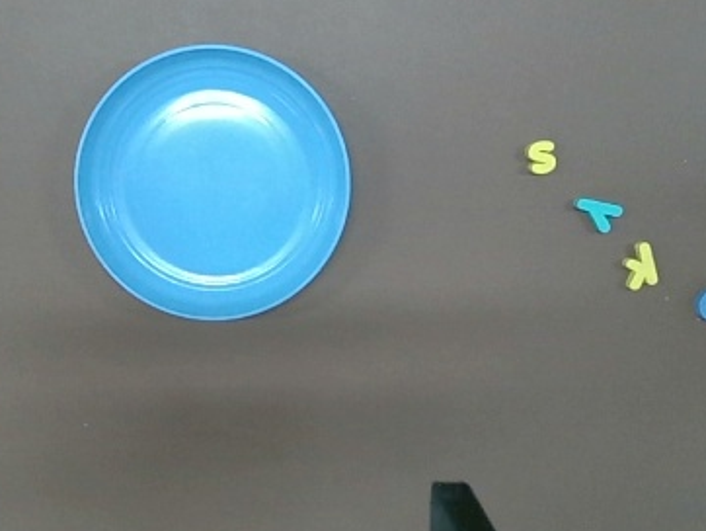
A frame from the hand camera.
[INFO] fingertip distance (the blue plate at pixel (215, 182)): 41 cm
